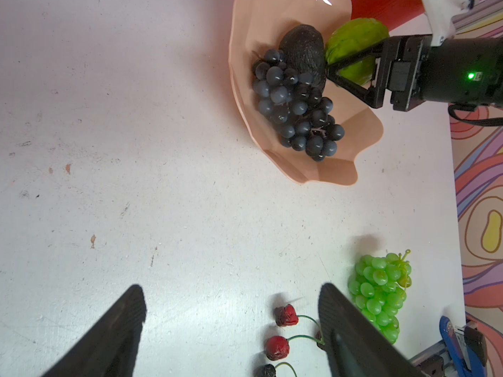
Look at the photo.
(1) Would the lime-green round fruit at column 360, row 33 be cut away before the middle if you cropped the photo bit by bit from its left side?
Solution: no
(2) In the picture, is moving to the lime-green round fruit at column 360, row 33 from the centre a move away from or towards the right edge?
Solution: towards
